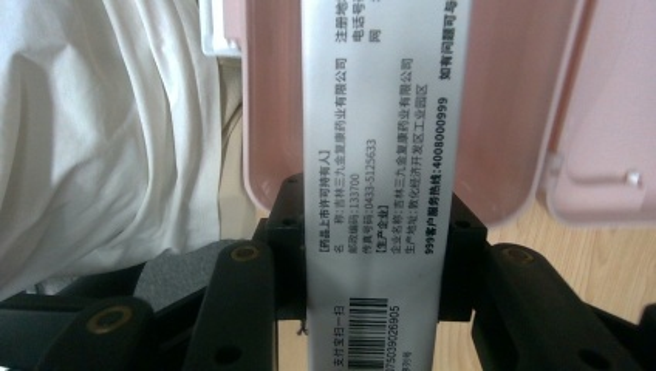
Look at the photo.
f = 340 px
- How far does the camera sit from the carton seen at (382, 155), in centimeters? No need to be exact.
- 6 centimeters.
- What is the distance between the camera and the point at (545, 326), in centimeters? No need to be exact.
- 5 centimeters.
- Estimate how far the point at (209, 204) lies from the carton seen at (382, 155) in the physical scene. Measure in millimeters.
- 334 millimeters.
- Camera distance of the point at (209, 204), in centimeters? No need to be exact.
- 37 centimeters.
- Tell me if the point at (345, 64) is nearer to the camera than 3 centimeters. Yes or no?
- No.
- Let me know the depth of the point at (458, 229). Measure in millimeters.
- 76 millimeters.
